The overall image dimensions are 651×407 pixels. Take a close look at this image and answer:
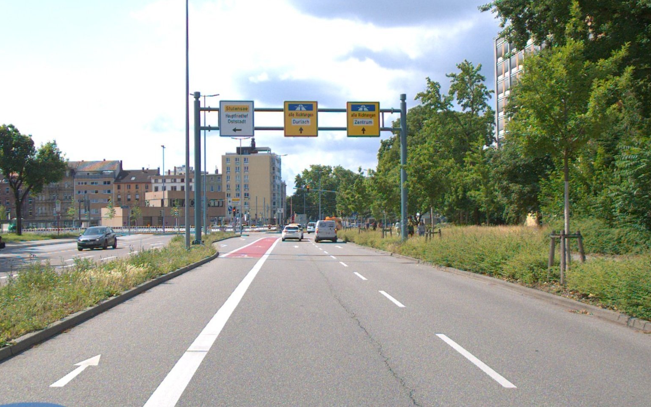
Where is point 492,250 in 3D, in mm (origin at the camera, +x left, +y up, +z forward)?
(-4448, -1192, 18426)

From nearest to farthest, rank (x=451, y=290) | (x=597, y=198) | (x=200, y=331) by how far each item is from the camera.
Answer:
(x=200, y=331)
(x=451, y=290)
(x=597, y=198)

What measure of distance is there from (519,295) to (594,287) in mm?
2684

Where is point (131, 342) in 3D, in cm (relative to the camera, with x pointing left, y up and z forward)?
(236, -161, 828)

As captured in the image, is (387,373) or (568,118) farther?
(568,118)

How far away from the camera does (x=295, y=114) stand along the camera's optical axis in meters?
35.4

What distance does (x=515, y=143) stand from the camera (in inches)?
593

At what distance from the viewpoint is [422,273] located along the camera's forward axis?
20.6 m

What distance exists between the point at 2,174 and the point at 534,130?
66.5 m

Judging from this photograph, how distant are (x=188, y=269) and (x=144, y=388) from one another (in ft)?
47.5

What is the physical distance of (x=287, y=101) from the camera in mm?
35441

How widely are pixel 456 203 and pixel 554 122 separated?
49.3m

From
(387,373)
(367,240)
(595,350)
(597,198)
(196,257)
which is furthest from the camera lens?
(367,240)

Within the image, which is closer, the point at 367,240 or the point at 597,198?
the point at 597,198

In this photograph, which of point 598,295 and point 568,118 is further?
point 568,118

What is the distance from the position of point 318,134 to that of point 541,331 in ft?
85.9

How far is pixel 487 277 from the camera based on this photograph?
17.7 metres

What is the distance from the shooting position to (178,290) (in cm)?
1456

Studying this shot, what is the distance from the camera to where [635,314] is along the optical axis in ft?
34.2

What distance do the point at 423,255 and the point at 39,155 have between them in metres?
56.6

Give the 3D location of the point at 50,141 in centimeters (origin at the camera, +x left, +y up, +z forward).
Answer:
(2894, 619, 7176)

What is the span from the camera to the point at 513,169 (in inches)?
1972

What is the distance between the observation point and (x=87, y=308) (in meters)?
10.4
